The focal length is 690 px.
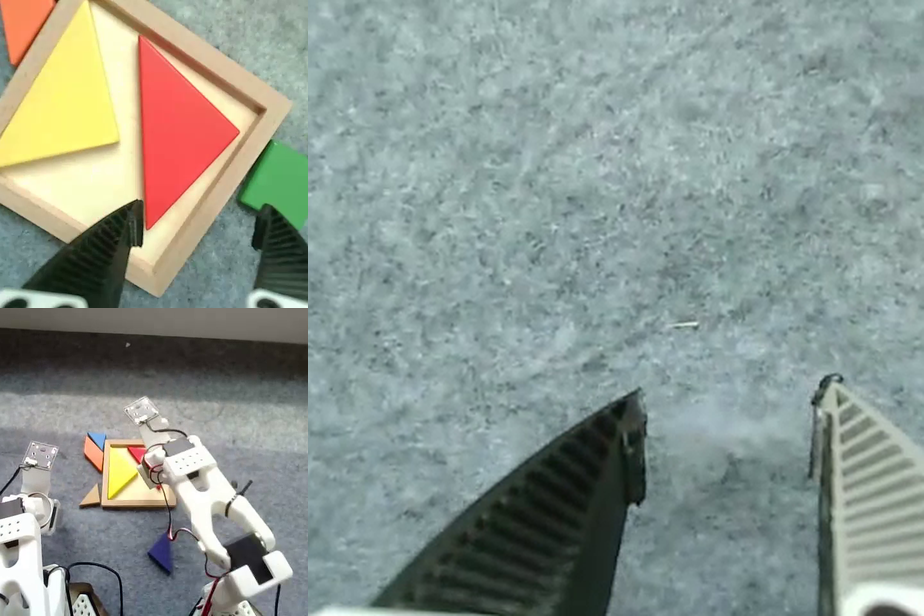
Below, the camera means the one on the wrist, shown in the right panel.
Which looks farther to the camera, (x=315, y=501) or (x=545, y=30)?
(x=315, y=501)

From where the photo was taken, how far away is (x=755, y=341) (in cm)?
13.2

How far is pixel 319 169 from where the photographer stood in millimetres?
148

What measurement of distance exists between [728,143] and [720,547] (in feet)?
0.263

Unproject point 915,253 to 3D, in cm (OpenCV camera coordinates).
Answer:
(5.5, -1.0, 12.3)

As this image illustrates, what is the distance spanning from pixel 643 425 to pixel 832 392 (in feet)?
0.109

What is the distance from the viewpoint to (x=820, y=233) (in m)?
0.126

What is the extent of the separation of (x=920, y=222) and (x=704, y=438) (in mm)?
58

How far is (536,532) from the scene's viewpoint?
0.307 ft

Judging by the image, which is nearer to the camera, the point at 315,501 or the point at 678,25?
the point at 678,25

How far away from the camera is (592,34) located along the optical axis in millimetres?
131

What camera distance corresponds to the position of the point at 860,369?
12.8 cm

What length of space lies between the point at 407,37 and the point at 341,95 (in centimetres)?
1.8

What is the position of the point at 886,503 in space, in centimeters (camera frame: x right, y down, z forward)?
(3.6, 2.6, 9.0)

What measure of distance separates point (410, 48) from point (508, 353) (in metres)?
0.063

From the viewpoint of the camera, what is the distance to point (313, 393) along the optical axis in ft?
0.513

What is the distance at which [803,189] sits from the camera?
12.6 cm

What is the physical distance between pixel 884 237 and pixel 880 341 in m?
0.020

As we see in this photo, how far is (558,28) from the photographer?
13.2 centimetres

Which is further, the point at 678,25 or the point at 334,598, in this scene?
the point at 334,598

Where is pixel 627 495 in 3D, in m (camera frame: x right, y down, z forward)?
(0.002, 0.032, 0.120)
